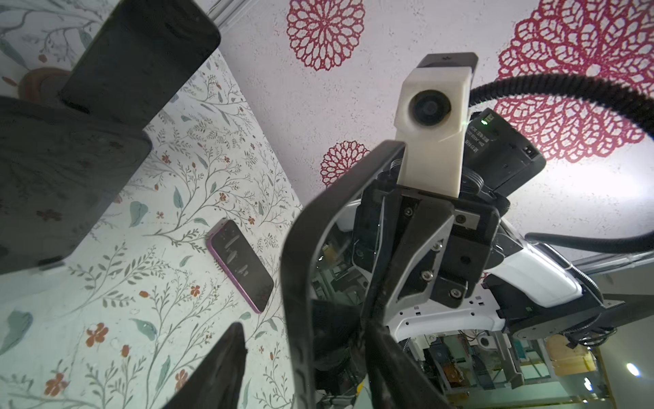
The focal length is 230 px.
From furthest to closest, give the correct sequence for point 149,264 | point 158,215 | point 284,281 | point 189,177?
point 189,177 → point 158,215 → point 149,264 → point 284,281

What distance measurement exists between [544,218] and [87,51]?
0.946m

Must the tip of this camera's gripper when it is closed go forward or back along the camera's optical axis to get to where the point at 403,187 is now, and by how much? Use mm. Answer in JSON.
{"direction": "forward", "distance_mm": 72}

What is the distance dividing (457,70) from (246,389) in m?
0.392

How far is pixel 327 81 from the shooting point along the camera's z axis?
65.0cm

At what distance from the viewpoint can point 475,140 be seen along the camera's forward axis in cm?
19.9

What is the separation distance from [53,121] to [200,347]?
0.875ft

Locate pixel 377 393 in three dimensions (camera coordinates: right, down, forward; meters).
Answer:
(0.025, 0.063, 0.080)

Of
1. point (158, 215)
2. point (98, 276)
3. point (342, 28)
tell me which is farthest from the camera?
point (342, 28)

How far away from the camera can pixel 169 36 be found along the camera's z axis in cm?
20.4

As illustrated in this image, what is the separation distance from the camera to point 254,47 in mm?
664

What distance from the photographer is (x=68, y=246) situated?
0.180 m

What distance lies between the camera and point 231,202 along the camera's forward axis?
16.98 inches

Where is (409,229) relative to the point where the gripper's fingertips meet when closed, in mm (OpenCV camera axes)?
(60, -36, 40)

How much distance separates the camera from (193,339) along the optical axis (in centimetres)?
27.5

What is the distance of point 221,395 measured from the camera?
0.066m

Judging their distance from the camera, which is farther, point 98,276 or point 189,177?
point 189,177

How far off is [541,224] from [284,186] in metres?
0.716

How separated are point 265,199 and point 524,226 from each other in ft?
2.349

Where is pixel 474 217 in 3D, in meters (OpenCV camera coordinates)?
(0.111, 0.009, 0.152)

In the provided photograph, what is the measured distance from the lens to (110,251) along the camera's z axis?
0.777 feet

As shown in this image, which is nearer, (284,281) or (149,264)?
(284,281)

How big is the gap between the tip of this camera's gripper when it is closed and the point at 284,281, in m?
0.040

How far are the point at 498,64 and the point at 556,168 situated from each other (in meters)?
0.288

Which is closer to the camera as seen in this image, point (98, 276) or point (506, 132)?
point (506, 132)

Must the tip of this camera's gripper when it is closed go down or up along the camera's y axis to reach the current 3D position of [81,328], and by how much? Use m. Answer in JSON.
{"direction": "down", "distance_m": 0.051}

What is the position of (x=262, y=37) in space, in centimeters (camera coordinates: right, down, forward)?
(-12.9, -44.0, 65.2)
